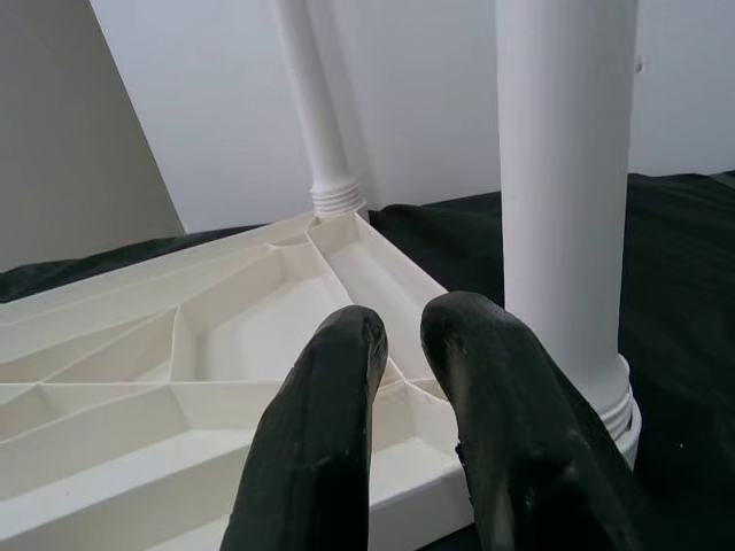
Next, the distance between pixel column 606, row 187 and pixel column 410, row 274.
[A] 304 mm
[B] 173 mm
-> [B]
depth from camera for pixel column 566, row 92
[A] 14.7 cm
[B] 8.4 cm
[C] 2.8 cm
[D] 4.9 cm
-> [A]
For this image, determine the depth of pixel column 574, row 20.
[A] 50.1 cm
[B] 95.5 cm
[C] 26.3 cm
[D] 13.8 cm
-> [D]
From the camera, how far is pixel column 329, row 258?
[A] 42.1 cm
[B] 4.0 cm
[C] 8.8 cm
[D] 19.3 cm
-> [A]
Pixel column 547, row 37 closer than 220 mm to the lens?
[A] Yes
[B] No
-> [A]
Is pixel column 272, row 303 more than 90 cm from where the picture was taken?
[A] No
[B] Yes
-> [A]
